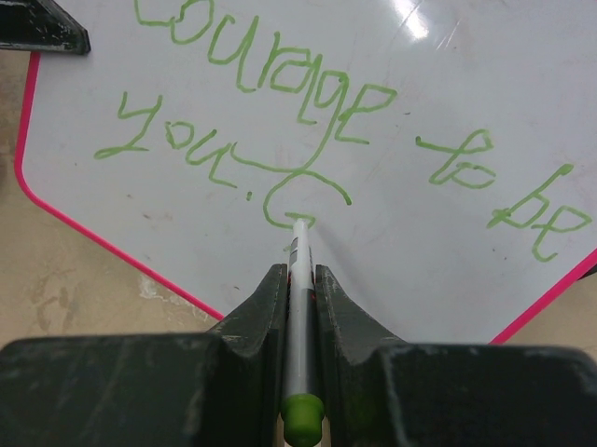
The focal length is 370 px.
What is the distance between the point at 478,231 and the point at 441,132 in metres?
0.062

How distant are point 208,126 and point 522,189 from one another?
0.608 ft

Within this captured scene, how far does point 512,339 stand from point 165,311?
288 mm

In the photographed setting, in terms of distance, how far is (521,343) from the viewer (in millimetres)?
290

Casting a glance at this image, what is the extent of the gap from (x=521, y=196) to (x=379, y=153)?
0.270 feet

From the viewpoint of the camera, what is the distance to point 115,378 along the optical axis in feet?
0.104

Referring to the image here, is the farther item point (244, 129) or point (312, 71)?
point (244, 129)

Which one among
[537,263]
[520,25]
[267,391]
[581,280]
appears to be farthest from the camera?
[581,280]

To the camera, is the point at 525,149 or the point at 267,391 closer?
the point at 267,391

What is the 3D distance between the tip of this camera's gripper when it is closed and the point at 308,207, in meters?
0.087

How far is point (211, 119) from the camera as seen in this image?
222 millimetres

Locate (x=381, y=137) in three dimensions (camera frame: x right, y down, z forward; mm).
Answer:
(43, -52, 205)

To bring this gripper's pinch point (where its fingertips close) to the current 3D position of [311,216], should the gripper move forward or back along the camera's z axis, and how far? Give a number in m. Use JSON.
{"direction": "forward", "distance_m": 0.083}

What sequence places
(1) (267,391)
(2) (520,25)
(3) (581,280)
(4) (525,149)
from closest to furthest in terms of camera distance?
(1) (267,391) → (2) (520,25) → (4) (525,149) → (3) (581,280)

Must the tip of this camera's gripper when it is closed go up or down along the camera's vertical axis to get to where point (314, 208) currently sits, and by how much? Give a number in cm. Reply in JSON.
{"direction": "up", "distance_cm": 3.1}

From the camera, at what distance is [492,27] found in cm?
17.5

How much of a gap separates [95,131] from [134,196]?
0.049m

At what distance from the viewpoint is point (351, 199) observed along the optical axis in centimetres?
22.3

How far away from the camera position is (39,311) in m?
0.326

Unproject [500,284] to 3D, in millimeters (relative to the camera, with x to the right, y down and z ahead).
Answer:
(119, 34, 223)

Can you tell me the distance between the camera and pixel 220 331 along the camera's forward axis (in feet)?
0.264

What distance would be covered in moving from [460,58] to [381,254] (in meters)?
0.117

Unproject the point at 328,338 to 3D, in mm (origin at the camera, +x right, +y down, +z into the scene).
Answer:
(5, 24, 81)

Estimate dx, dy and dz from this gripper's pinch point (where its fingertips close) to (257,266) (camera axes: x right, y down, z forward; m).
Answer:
(-0.032, 0.008, 0.105)

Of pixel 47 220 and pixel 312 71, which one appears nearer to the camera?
pixel 312 71

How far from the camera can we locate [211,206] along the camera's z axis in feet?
0.803

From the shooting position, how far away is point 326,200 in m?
0.226
